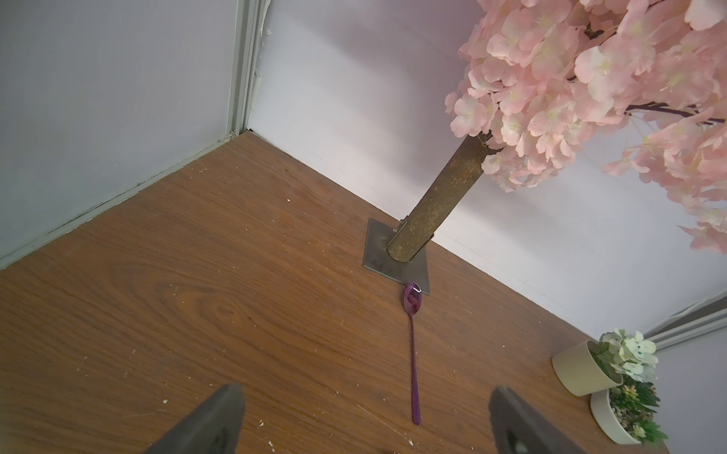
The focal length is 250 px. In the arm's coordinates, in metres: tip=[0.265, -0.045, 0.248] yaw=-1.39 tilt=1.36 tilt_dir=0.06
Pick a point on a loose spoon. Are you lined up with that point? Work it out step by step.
Loose spoon: pixel (413, 354)
Where the gripper would land, going straight down: below the image
Offset right in the image: about 0.210 m
Offset up in the image: about 0.168 m
Image right, in the arm's axes = (cos(yaw), sin(yaw)) = (cos(-1.39), sin(-1.39)) = (0.180, -0.984)
Image up, in the arm's axes = (-sin(yaw), cos(yaw)) = (0.984, 0.180)
Move = offset right * image right + offset up * image up = 0.210 * (0.180, -0.984) + 0.168 * (0.984, 0.180) = (0.203, -0.176) m
Target = tip + move = (0.265, -0.045) + (0.203, -0.176) = (0.468, -0.221) m
Distance to move = sqrt(0.203^2 + (-0.176)^2) = 0.269 m
Lined up (within 0.02 m)? 0.269 >= 0.02, so no
